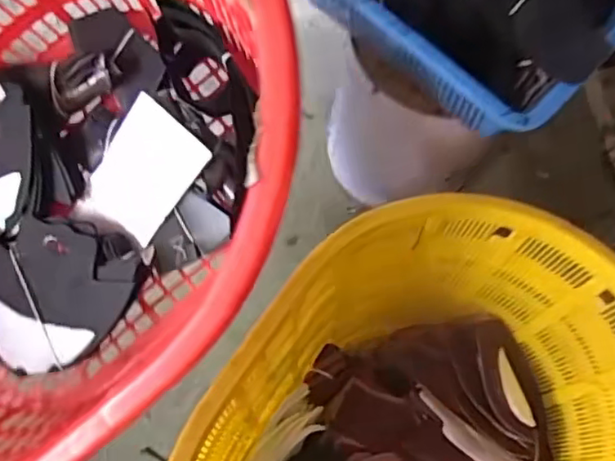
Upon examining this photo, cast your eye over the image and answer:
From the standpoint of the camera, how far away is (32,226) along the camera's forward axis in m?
0.650

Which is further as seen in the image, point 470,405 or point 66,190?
point 470,405

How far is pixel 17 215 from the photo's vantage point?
2.141 ft

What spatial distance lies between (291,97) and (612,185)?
1000 millimetres

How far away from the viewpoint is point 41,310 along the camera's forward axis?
2.110 ft

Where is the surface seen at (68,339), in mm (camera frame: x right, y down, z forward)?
(-252, 115, 634)

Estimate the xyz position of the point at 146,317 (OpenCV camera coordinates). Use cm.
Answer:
(-18.0, 9.8, 68.1)

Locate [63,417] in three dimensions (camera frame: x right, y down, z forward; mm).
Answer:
(-278, 213, 681)

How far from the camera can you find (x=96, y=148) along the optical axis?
0.665 meters

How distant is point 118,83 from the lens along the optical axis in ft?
2.201

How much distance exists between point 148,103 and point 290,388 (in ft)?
1.422

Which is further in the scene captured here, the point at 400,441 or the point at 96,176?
the point at 400,441

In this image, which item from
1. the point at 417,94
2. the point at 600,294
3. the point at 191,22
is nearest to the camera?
the point at 191,22

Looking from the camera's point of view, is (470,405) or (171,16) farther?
(470,405)

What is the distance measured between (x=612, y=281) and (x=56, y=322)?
2.047 feet

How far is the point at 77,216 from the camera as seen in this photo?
0.673 meters

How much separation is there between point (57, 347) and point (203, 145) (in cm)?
26.2

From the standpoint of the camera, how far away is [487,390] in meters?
0.836

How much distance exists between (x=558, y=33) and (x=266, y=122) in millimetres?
551

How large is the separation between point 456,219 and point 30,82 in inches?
20.20

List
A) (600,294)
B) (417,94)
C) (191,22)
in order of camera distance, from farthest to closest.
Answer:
(417,94) > (600,294) > (191,22)

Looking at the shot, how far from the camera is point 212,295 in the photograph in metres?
0.384

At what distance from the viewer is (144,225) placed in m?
0.658
